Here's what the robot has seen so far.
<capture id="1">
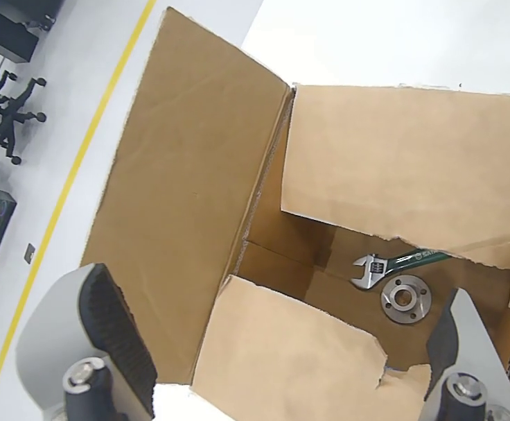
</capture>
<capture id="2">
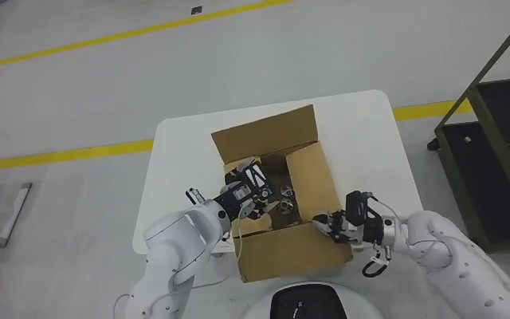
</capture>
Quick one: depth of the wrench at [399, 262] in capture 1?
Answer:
about 0.373 m
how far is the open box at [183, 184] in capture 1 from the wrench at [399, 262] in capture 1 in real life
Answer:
about 0.255 m
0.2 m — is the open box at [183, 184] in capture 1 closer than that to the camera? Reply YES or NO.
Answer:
NO
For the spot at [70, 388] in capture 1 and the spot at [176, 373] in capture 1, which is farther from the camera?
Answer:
the spot at [176, 373] in capture 1
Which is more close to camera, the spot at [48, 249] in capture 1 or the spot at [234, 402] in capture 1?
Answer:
the spot at [234, 402] in capture 1
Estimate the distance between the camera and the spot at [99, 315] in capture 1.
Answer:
about 0.095 m
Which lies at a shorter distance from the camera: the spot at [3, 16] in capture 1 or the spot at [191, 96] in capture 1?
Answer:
the spot at [191, 96] in capture 1
